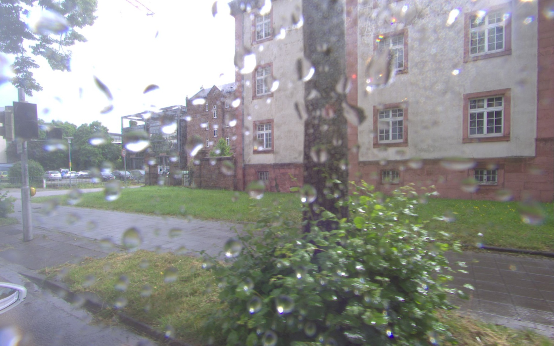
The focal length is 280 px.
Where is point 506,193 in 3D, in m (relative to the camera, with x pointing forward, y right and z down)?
(11.42, 9.24, 0.58)

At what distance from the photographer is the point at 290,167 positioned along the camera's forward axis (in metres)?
16.7

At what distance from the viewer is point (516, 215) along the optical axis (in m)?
6.62

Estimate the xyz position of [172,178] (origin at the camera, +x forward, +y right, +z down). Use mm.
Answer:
(22168, -8158, -24)

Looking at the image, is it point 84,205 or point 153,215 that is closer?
point 153,215

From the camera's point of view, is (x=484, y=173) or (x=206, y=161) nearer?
(x=484, y=173)

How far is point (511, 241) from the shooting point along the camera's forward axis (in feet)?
15.7

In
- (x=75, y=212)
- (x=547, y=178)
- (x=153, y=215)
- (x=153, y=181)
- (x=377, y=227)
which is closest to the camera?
(x=377, y=227)

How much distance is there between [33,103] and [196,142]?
61.4m

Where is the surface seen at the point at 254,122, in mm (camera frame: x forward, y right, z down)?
(18088, -1479, -3457)

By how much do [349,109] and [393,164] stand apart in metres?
12.2

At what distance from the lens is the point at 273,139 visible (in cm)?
1732

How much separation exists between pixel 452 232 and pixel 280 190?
39.3 ft

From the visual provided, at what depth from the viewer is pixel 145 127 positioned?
76845 millimetres

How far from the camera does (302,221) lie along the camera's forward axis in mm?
6977

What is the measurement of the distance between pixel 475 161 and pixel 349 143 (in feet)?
40.1

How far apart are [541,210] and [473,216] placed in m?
2.65

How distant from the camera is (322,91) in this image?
2.44 metres

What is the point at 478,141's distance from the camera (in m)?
11.8

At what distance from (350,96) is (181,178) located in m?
21.7

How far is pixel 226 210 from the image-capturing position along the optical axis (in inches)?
351

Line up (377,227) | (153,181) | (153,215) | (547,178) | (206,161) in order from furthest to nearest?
(153,181)
(206,161)
(547,178)
(153,215)
(377,227)

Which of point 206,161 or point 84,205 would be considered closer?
point 84,205
